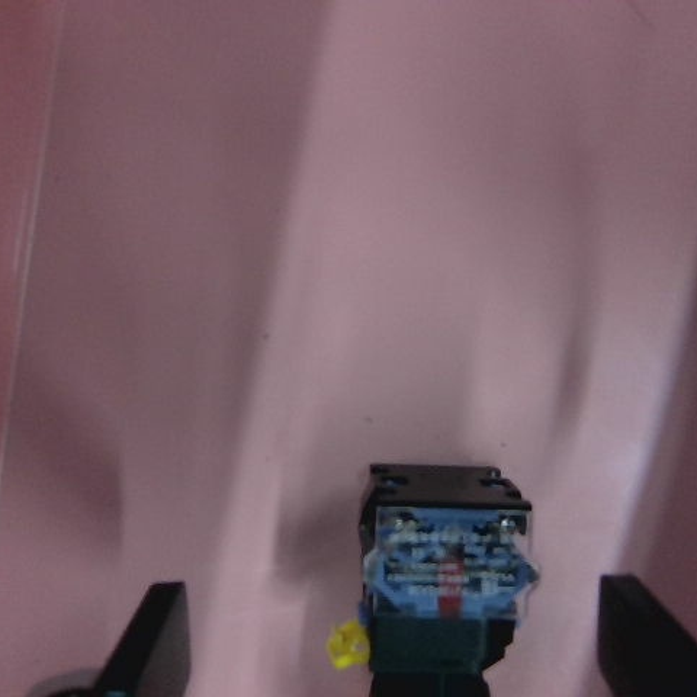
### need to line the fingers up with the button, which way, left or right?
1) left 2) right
2

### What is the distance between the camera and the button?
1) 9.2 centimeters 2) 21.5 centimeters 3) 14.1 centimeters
3

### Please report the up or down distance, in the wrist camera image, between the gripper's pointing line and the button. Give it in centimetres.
up: 1.1 centimeters

